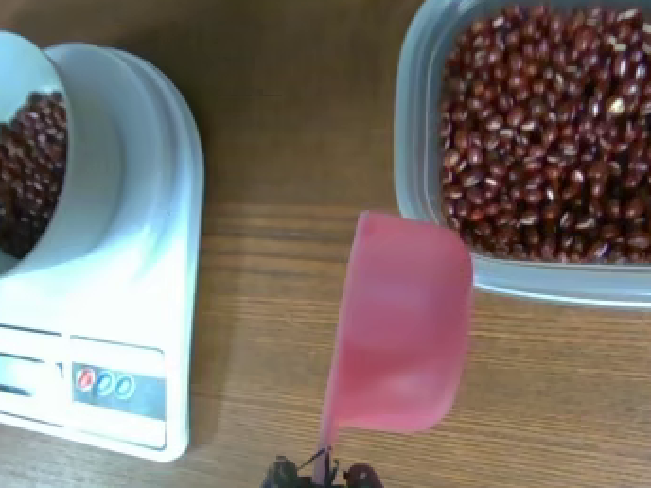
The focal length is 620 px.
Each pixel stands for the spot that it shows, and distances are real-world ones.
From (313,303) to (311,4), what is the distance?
6.19 inches

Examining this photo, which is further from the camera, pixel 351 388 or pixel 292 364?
pixel 292 364

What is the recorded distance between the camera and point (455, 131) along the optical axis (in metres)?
0.23

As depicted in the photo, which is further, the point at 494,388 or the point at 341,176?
the point at 341,176

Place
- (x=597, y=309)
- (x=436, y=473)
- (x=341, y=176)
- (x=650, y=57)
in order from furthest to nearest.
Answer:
(x=341, y=176) → (x=436, y=473) → (x=597, y=309) → (x=650, y=57)

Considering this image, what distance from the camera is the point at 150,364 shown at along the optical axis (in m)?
0.33

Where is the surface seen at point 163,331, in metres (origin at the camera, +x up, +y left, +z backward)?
(-0.046, 0.084, -0.321)

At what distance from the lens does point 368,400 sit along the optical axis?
11.8cm

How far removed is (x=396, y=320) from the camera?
11.9 centimetres

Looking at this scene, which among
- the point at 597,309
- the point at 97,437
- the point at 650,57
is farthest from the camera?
the point at 97,437

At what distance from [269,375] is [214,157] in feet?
0.41

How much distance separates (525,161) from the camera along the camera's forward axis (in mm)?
228

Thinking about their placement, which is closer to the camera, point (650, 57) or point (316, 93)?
point (650, 57)

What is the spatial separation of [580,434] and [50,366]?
0.941 feet

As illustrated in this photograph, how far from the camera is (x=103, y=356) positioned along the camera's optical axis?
1.111 ft

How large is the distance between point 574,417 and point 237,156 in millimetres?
213

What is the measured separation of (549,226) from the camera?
8.87 inches

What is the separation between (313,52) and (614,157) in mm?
166

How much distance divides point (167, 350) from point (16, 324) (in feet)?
0.37

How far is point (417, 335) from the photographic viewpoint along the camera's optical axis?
4.68 inches

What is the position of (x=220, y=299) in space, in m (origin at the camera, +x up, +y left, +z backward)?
(-0.031, 0.057, -0.335)

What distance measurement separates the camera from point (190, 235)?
1.061 ft

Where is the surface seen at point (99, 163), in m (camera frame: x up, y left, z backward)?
(0.038, 0.108, -0.297)
